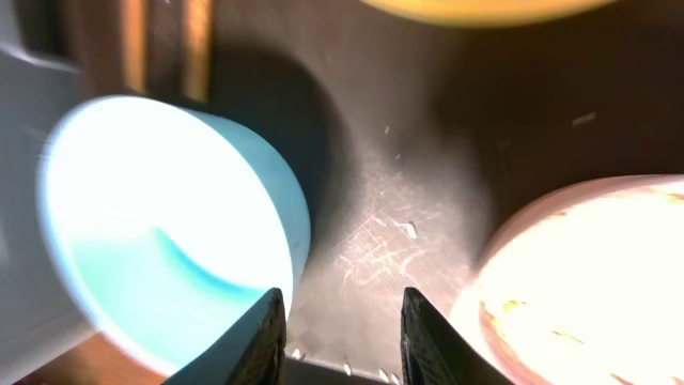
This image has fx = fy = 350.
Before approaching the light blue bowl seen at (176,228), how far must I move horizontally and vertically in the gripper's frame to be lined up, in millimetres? Left: 89 millimeters, then down: 25 millimeters.
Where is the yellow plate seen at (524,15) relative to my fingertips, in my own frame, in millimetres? Right: 62 millimeters, then up: 77 millimeters, then forward: 58 millimeters.
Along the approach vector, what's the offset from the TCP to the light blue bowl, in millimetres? 90 millimeters.
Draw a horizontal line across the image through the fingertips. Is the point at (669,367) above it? No.
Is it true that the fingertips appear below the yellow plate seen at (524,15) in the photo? Yes.
